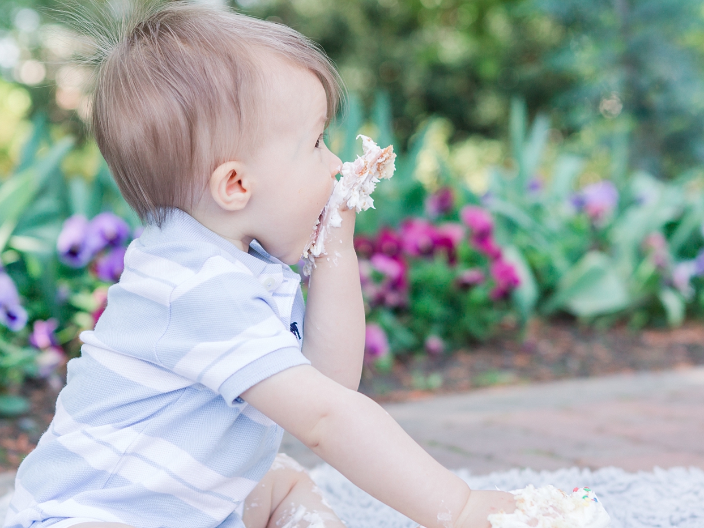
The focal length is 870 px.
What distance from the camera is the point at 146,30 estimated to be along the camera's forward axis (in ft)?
4.28

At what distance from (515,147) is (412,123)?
17.7 ft

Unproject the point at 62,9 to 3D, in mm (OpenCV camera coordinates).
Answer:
(-502, -442, 1493)

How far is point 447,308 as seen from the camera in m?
3.46

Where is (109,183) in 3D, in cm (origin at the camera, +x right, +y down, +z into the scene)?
(-90, -30, 319)

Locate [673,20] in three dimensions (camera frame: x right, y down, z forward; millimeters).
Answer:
(2295, -1736, 6189)

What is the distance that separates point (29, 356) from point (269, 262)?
4.70 ft

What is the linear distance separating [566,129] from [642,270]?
5.69 metres

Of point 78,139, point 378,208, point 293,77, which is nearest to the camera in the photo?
point 293,77

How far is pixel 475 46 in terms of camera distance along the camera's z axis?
984 centimetres

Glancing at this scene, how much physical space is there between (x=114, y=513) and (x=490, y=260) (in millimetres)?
2566

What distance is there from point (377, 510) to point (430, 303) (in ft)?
5.26

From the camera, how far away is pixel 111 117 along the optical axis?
126cm

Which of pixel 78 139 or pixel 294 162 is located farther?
pixel 78 139

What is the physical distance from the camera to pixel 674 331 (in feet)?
13.0

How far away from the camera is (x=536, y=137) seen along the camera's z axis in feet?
14.1

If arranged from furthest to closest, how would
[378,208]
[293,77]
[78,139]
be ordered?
1. [78,139]
2. [378,208]
3. [293,77]

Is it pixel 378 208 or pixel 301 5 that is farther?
pixel 301 5

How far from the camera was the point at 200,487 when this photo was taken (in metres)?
1.25

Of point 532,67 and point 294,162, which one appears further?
point 532,67

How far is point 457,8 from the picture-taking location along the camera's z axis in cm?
1011

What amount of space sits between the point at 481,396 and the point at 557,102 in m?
4.40

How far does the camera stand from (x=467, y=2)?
9.57 metres
